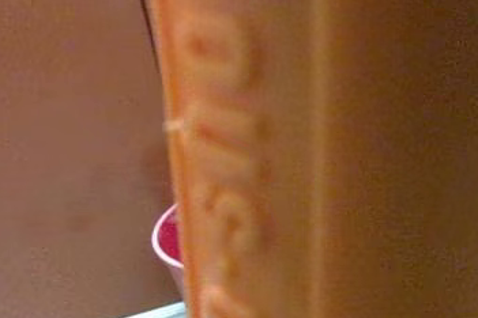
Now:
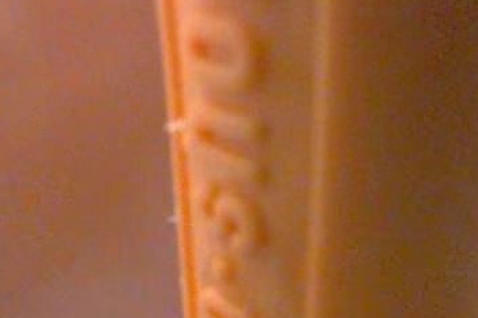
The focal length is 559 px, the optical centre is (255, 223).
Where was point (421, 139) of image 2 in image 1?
moved
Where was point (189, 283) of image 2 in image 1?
on the gripper
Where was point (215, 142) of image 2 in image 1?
moved
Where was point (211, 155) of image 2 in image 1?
moved
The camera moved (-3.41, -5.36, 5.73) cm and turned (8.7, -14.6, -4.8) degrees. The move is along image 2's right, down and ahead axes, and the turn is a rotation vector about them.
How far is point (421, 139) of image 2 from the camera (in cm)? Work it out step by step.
Same point in image 1: it moved, so can't triangulate
Depth ≈ 4.5 cm
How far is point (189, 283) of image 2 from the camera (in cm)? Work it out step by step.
Same point in image 1: it moves with the camera, so can't triangulate
Depth ≈ 6.4 cm
